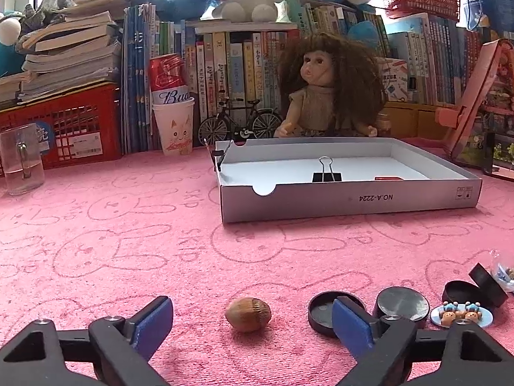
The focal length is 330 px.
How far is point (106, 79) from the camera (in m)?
0.510
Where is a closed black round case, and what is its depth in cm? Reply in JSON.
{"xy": [404, 302], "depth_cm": 17.2}
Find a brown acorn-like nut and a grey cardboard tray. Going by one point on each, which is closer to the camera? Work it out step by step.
Brown acorn-like nut: pixel (248, 314), depth ≈ 16.3 cm
Grey cardboard tray: pixel (349, 203), depth ≈ 29.9 cm
Compare the depths: 16.3 < 29.9
Answer: brown acorn-like nut
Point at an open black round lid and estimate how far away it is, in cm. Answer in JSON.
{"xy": [323, 319], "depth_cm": 17.6}
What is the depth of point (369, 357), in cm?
7.4
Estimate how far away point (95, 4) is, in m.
0.487
